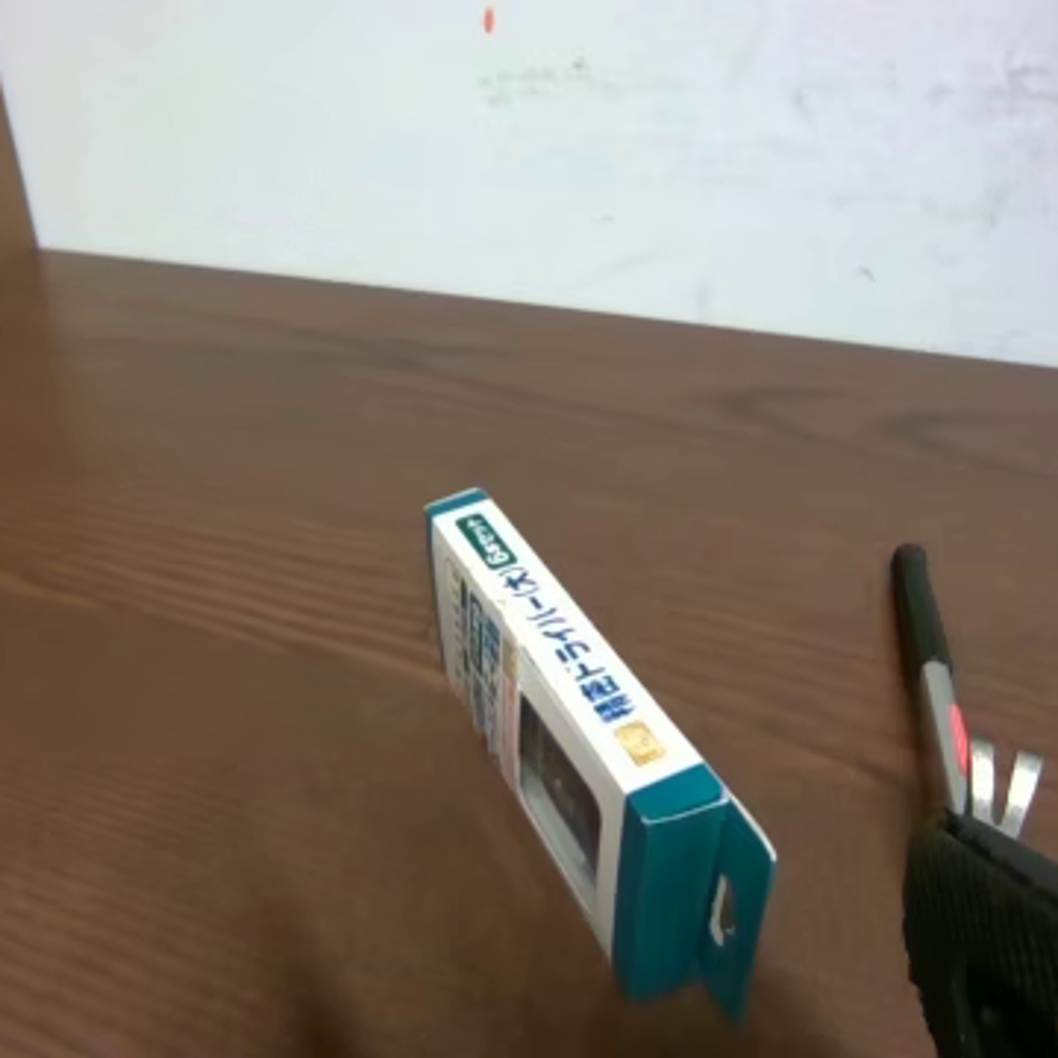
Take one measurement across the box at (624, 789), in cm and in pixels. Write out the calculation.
True size ≈ 15.7 cm
Edge pixels: (458, 496), (742, 997)
Apparent size = √((742 - 458)² + (997 - 496)²) = 576 px
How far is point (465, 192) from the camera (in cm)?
60.1
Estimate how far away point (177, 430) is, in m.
0.499
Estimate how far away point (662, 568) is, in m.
0.399
